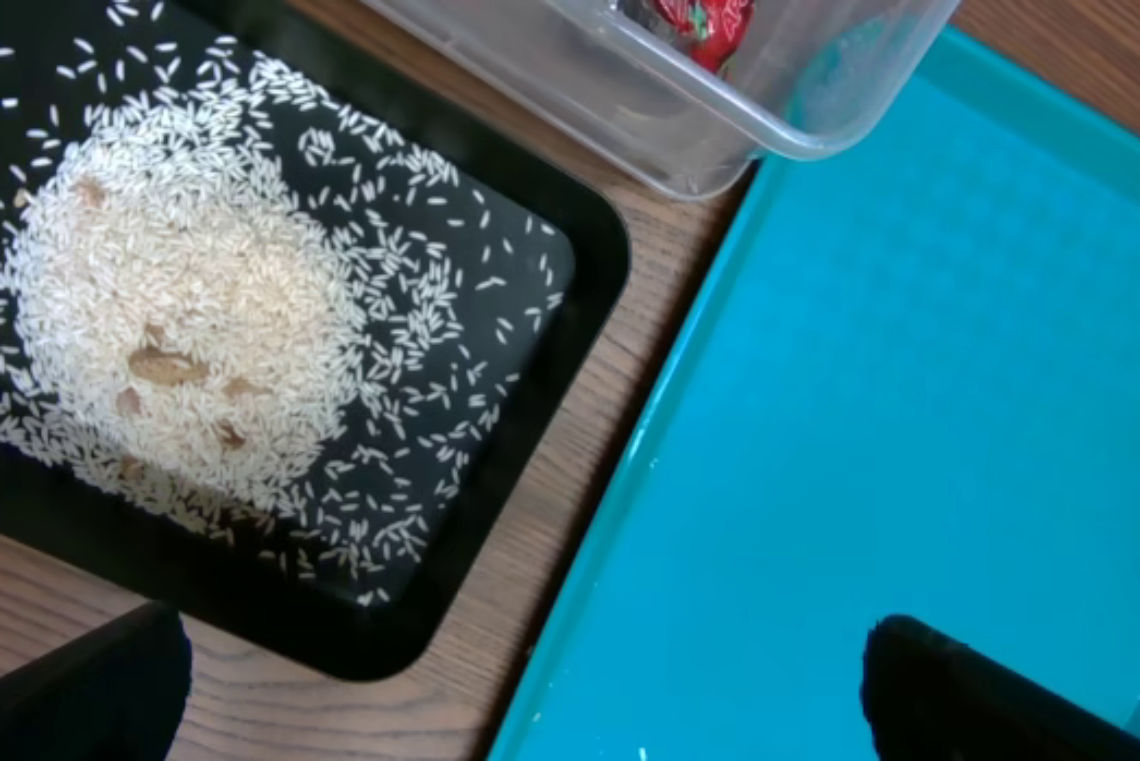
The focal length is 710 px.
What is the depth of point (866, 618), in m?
0.307
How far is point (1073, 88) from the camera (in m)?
0.293
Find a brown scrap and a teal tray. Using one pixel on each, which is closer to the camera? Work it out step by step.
Brown scrap: pixel (162, 367), depth ≈ 25.2 cm
Teal tray: pixel (927, 445), depth ≈ 30.1 cm
Compare the depths: 25.2 < 30.1
Closer: brown scrap
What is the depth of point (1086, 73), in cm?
29.3
